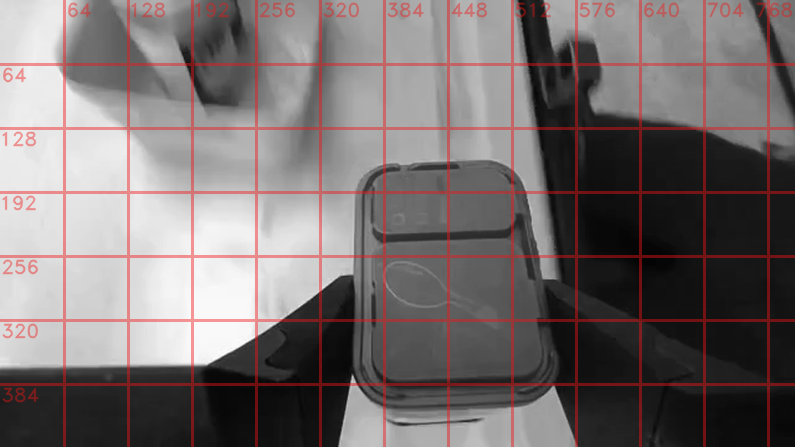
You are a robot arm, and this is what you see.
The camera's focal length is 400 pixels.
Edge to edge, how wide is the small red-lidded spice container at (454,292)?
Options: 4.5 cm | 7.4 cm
4.5 cm
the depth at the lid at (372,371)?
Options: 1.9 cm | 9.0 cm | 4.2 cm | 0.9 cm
9.0 cm
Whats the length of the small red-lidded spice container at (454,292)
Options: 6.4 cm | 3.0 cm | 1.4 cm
6.4 cm
